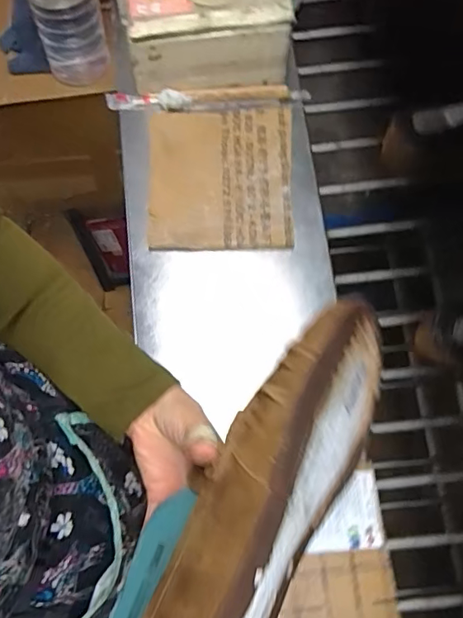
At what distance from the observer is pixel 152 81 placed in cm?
70.2

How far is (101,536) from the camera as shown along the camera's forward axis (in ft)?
1.228

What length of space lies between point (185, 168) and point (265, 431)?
0.451 metres

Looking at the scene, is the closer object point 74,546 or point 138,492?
point 74,546

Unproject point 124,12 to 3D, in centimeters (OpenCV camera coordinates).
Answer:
(-14.7, -39.1, 75.5)

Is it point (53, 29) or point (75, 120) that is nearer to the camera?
point (53, 29)

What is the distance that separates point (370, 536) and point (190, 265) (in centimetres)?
36.9

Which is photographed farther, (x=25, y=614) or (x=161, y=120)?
(x=161, y=120)

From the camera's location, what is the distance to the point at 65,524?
13.33 inches

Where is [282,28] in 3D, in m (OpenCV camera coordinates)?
(0.058, -0.321, 0.661)

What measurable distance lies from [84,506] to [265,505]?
0.536 ft

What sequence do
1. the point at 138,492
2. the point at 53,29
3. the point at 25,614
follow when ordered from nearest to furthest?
the point at 25,614 → the point at 138,492 → the point at 53,29

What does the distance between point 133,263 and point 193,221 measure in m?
0.089

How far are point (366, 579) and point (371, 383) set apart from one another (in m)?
0.250

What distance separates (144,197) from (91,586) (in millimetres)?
450

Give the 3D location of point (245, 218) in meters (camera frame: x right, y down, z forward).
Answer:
(0.016, -0.103, 0.643)

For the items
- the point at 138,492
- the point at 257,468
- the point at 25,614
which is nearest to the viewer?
the point at 257,468

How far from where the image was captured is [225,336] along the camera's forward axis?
0.655m

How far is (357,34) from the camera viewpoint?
0.832 metres

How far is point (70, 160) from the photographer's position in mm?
945

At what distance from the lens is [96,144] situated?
2.989 feet

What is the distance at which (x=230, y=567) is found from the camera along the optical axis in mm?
262

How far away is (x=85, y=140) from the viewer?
904mm
